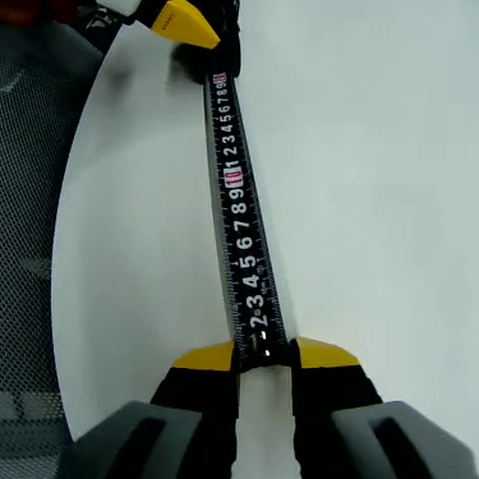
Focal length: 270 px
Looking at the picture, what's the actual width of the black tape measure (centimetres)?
2.4 cm.
